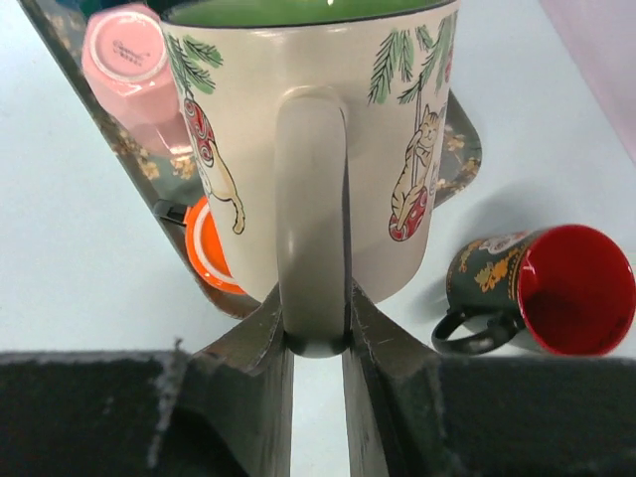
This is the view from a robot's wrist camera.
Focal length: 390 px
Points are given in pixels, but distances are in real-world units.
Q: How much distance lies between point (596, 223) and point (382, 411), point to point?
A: They're about 46.9 cm apart.
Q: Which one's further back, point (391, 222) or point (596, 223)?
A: Point (596, 223), by depth.
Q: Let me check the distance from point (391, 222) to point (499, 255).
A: I'd say 21.1 cm.
